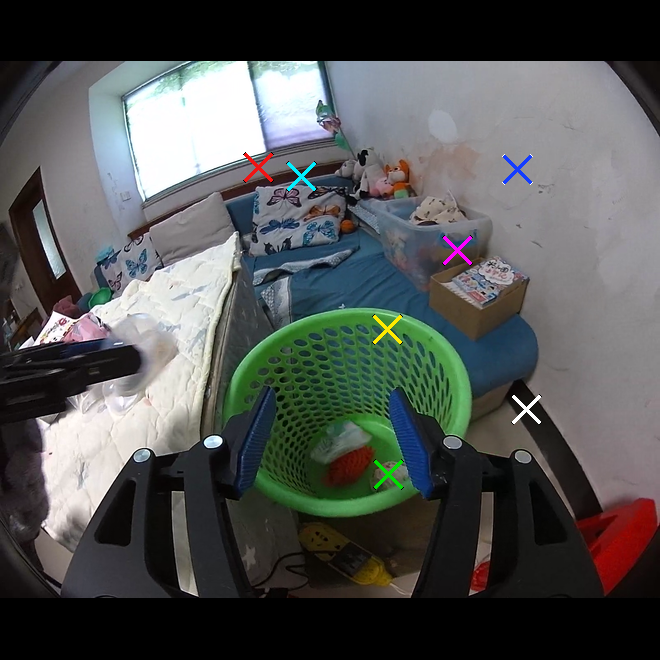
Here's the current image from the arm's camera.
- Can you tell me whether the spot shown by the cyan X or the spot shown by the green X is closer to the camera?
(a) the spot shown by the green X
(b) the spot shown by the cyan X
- a
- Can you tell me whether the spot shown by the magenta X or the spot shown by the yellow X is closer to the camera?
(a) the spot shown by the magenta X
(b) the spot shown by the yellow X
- b
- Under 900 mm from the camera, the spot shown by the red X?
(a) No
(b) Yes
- a
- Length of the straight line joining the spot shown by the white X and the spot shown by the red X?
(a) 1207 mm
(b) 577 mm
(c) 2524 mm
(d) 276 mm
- c
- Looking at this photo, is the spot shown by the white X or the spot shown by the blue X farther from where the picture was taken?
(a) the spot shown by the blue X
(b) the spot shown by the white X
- b
